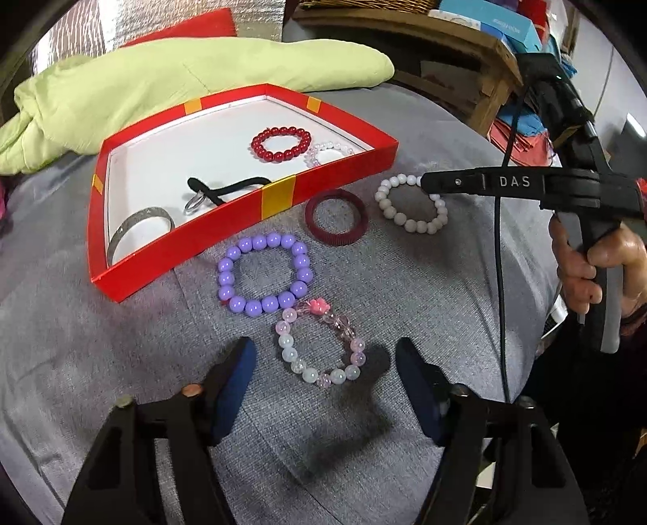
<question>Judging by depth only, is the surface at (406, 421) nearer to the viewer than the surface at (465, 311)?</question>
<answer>Yes</answer>
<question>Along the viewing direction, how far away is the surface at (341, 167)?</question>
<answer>7.1 inches</answer>
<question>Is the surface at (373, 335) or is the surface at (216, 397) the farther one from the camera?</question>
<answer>The surface at (373, 335)</answer>
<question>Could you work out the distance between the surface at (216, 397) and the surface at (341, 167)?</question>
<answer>6.8 inches</answer>
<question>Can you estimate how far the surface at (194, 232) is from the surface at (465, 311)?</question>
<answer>7.3 inches</answer>
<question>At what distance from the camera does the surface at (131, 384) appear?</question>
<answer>3.9 inches</answer>
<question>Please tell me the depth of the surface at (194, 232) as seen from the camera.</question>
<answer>5.3 inches</answer>
